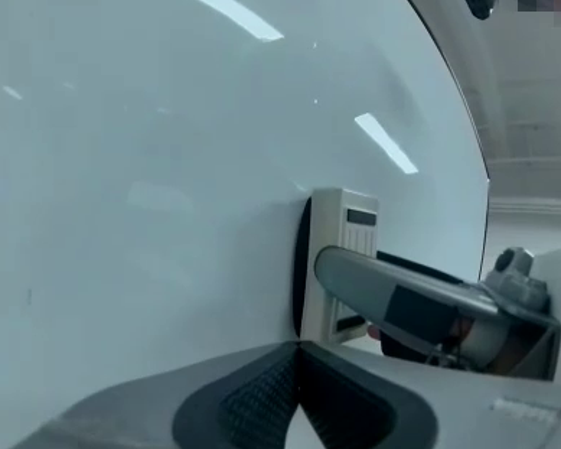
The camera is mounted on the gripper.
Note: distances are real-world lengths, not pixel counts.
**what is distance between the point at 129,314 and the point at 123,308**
approximately 0.2 in

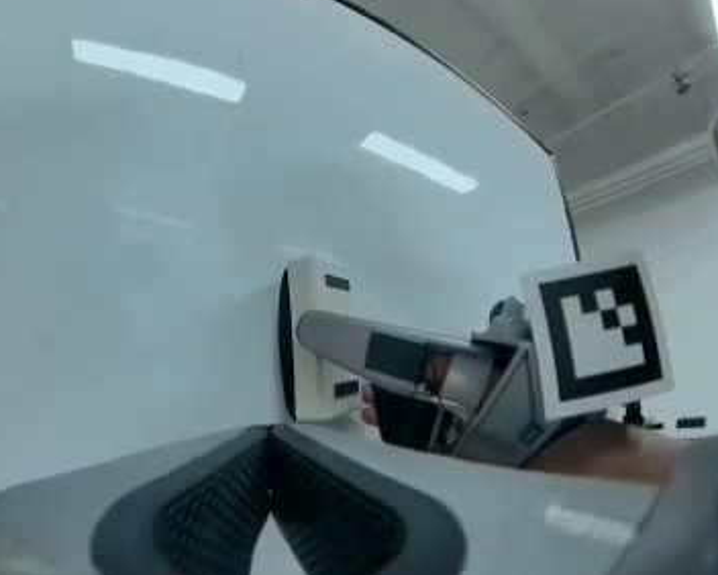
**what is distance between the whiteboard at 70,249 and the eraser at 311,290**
approximately 7.2 in

